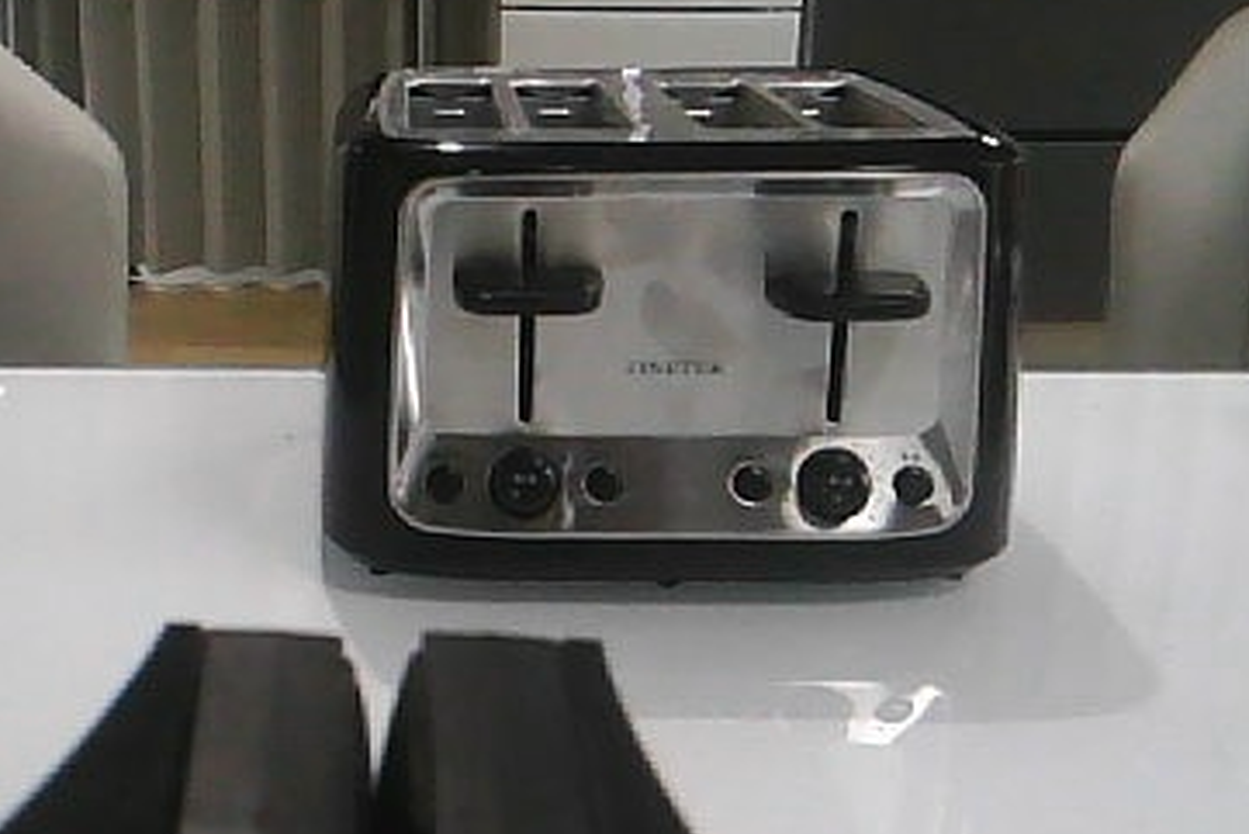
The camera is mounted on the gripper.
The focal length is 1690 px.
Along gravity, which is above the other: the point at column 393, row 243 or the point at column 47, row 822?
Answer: the point at column 47, row 822
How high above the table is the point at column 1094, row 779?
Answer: 0.0 cm
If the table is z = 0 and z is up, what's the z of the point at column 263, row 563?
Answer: 0.0 cm
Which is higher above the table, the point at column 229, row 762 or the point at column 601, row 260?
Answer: the point at column 229, row 762
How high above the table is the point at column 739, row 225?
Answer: 14.4 cm
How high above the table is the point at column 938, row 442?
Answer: 6.3 cm
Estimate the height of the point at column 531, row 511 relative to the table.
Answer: 3.7 cm
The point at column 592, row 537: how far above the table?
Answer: 2.8 cm
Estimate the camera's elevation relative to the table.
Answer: 26.8 cm
